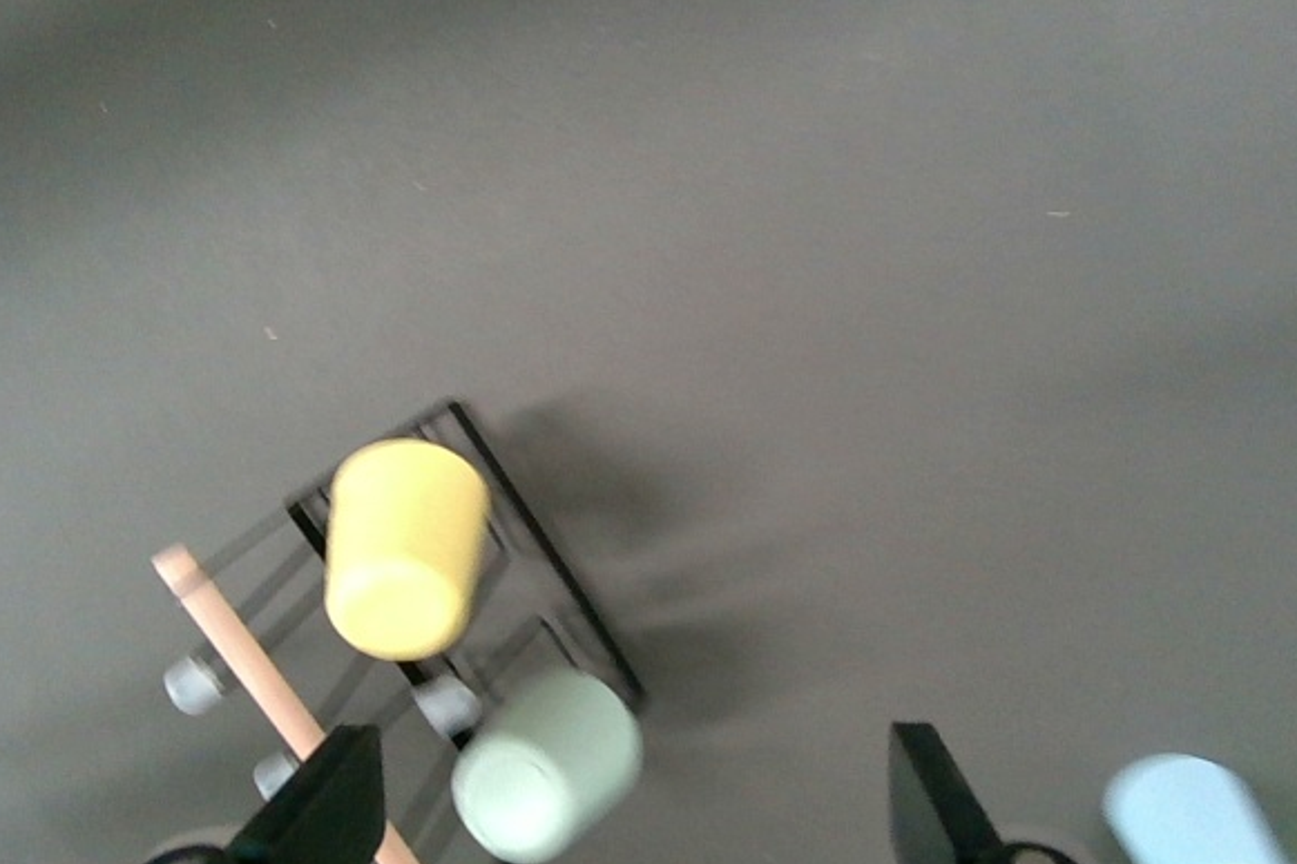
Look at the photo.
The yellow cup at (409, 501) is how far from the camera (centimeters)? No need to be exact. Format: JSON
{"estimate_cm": 37}
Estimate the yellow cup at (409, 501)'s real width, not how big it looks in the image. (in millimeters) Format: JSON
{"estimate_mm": 62}
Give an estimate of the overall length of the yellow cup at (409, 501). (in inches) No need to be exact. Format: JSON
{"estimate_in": 4}
